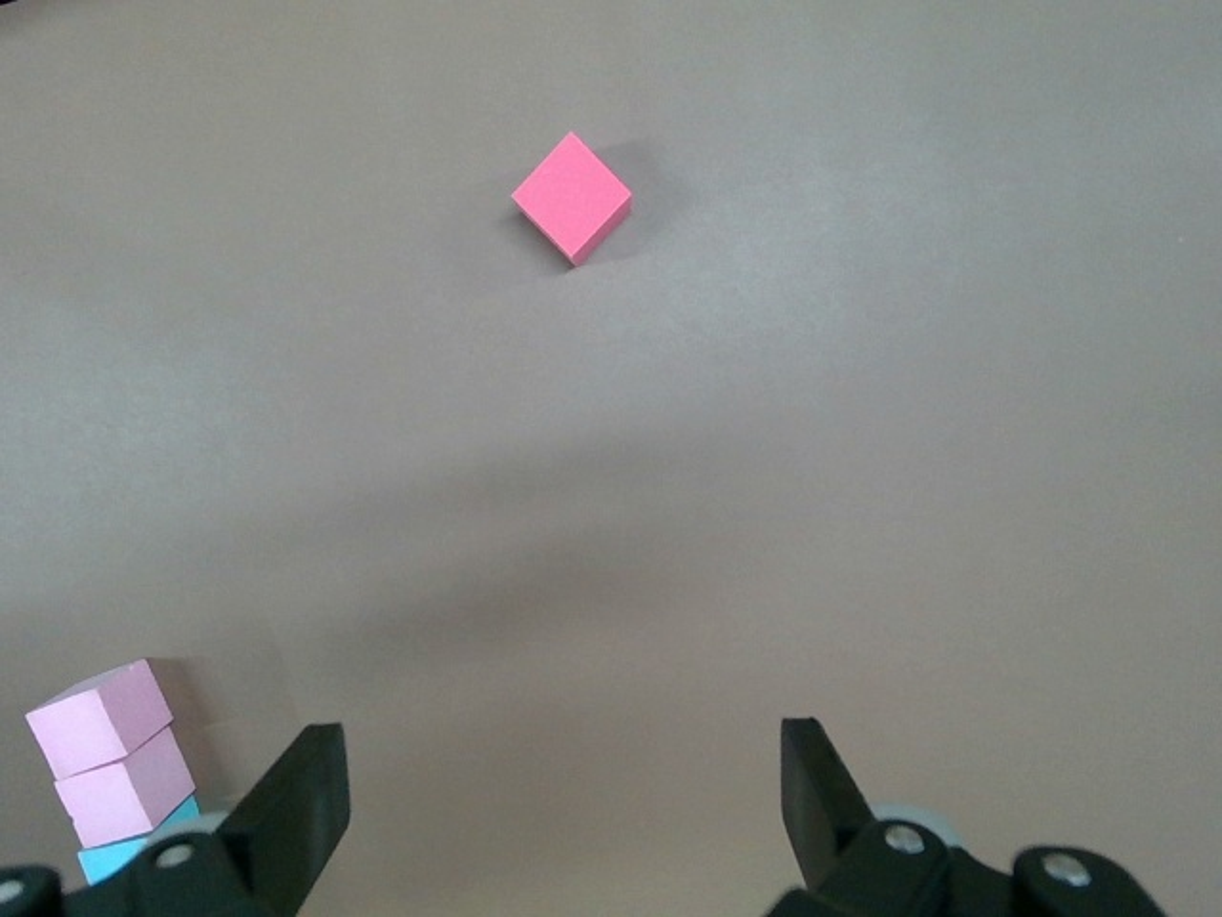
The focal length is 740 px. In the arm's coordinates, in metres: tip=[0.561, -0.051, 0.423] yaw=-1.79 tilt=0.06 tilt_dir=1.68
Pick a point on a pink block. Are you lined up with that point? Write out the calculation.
Pink block: at (575, 199)
Spot straight below the gripper: (628, 463)
Offset right in the picture ≈ -0.032 m
Offset up in the picture ≈ 0.189 m
Picture right, in the arm's axes = (cos(yaw), sin(yaw)) = (cos(-1.79), sin(-1.79)) = (-0.217, -0.976)
Picture up, in the arm's axes = (-sin(yaw), cos(yaw)) = (0.976, -0.217)
Move = offset right × picture right + offset up × picture up = -0.032 × (-0.217, -0.976) + 0.189 × (0.976, -0.217) = (0.191, -0.010) m
Target = tip + move = (0.561, -0.051) + (0.191, -0.010) = (0.752, -0.061) m
Length of the move = √(0.191² + (-0.010)²) = 0.191 m
Lined up (within 0.02 m)? 0.191 ≥ 0.02, so no
